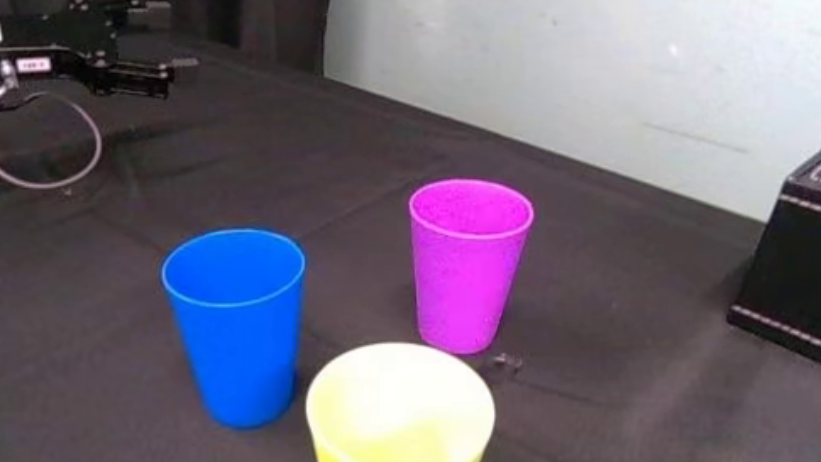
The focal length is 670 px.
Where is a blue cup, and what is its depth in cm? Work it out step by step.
Position in the image: (232, 281)
Opposite edges: (232, 231), (232, 425)
Span in the image = 425 − 231 = 194 px
True span ≈ 9.5 cm
Depth = focal length × true span / span in the image = 670 × 9.5 / 194 = 32.8 cm
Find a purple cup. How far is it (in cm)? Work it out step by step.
Position in the image: (454, 310)
Opposite edges: (472, 180), (472, 352)
Span in the image = 352 − 180 = 172 px
True span ≈ 9.6 cm
Depth = focal length × true span / span in the image = 670 × 9.6 / 172 = 37.4 cm
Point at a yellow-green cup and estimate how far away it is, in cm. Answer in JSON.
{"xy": [398, 412], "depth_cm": 26.2}
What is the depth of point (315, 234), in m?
0.485
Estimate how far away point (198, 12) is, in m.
0.943
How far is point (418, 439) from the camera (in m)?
0.265
